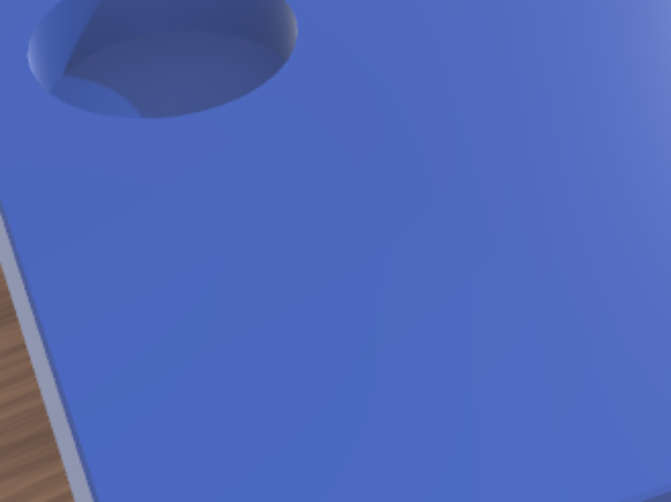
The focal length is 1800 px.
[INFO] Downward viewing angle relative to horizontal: 41 degrees
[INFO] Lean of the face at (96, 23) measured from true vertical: 0 degrees
